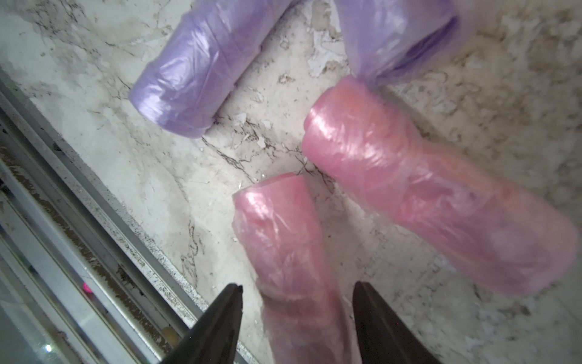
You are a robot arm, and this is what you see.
**Question:** which direction should the robot hand go, and how much, to face the pink roll at <506, 239> straight on
(in cm)
**Answer:** 7.2 cm to the right, then 4.1 cm up

